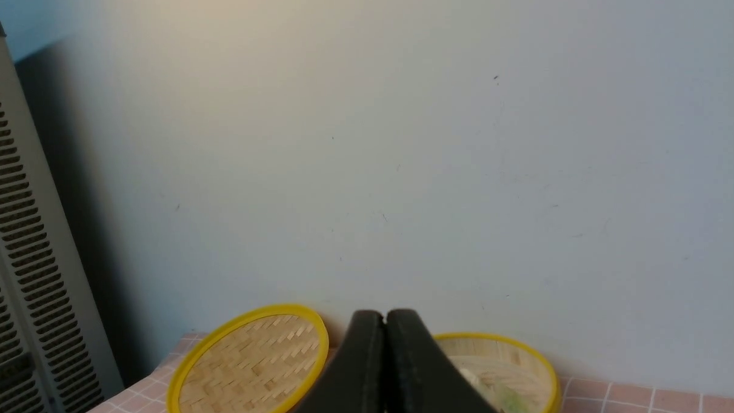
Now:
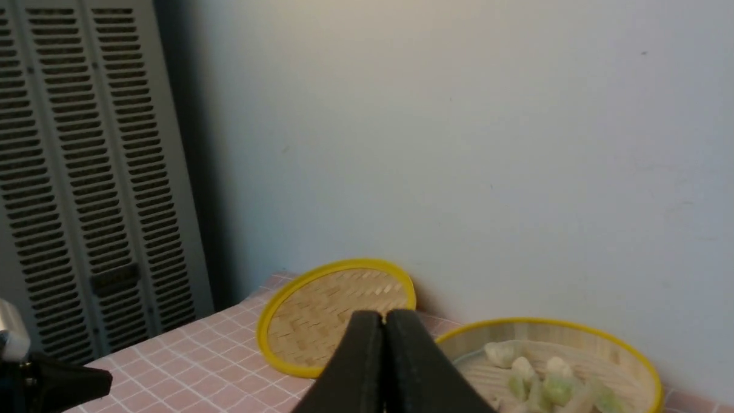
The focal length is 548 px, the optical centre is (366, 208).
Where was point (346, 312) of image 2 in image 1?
[262, 362]
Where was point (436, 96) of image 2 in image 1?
[316, 137]
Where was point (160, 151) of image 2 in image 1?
[42, 228]
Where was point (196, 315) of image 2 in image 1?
[104, 395]
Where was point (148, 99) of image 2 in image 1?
[22, 176]
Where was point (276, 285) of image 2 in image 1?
[187, 349]
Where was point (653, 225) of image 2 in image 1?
[526, 231]
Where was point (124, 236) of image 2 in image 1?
[11, 325]
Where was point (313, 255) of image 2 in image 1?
[221, 311]
